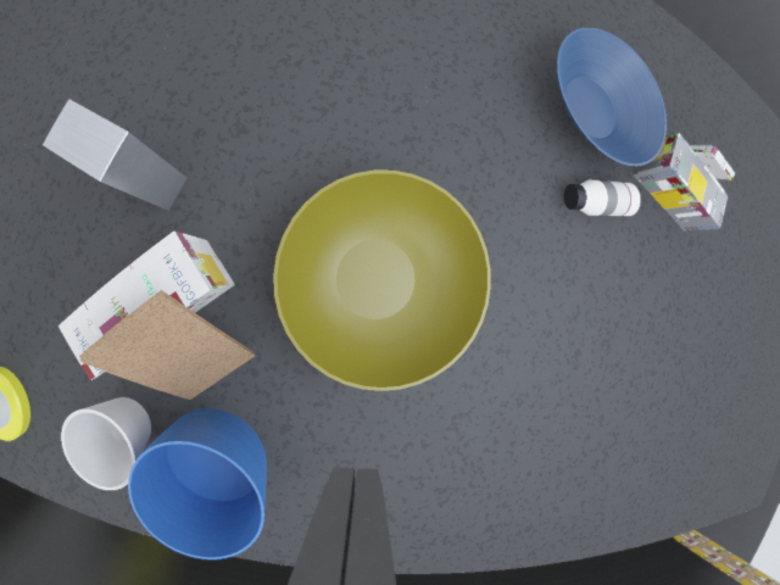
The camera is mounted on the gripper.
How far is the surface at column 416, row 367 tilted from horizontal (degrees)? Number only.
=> 65
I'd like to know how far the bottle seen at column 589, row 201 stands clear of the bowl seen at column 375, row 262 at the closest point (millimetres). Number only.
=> 147
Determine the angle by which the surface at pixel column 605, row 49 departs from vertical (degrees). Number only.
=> 39
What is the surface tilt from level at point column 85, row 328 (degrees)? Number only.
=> 0
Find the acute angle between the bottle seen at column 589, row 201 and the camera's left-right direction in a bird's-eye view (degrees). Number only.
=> 4
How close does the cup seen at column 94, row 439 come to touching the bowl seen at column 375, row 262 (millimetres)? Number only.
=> 178
